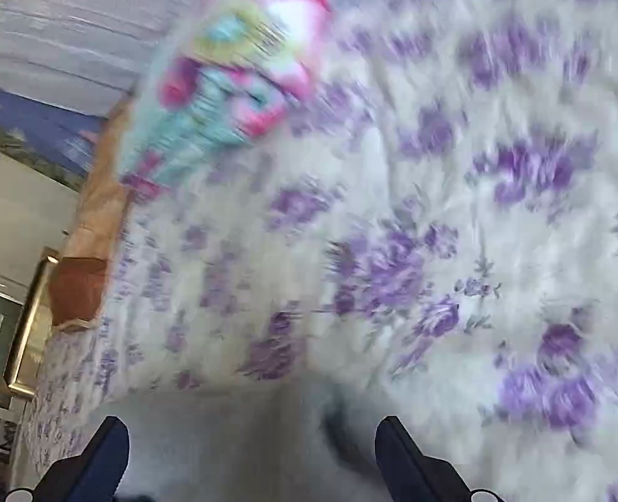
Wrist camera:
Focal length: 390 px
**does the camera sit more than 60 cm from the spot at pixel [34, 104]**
Yes.

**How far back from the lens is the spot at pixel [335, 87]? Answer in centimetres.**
Roughly 31.8 cm.

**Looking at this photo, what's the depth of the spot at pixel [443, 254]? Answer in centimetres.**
Roughly 19.8 cm.

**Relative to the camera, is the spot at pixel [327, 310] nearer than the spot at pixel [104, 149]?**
Yes.

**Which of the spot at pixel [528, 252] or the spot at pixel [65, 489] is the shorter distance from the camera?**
The spot at pixel [65, 489].

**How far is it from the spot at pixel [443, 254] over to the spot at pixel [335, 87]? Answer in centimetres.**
Roughly 19.2 cm.

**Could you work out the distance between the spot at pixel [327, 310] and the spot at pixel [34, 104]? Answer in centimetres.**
Roughly 144.0 cm.

